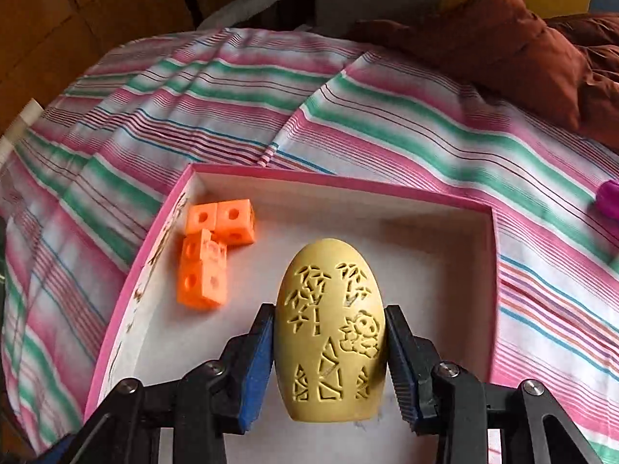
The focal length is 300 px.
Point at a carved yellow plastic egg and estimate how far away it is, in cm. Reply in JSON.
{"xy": [332, 331], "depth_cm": 9.8}
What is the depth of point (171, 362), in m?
0.143
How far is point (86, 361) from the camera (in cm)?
14.8
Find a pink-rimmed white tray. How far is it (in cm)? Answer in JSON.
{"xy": [341, 190], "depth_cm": 16.2}
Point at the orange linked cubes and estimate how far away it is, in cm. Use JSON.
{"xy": [210, 258], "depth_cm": 15.3}
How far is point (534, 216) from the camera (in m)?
0.168
